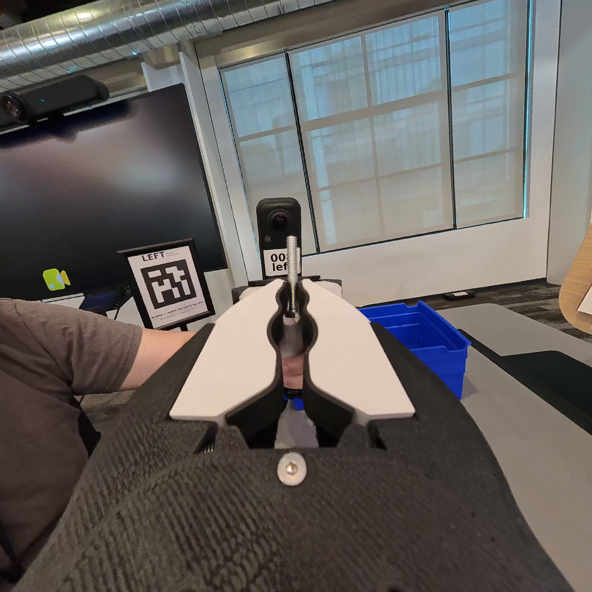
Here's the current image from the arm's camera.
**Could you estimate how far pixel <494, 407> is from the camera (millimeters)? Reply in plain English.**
Relative to the camera, pixel <494, 407> sits at a depth of 363 mm.

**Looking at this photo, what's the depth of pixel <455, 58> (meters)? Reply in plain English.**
The range from the camera to pixel <455, 58> is 2.404 m.

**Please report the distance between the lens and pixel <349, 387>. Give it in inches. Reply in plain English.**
From the lens, pixel <349, 387> is about 2.8 in away.

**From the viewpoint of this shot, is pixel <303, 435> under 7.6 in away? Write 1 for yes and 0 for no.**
0

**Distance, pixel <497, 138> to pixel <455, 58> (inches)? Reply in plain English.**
A straight line from pixel <497, 138> to pixel <455, 58> would be 34.4 in long.

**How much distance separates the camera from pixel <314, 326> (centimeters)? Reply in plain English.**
Pixel <314, 326> lies at roughly 9.5 cm from the camera.

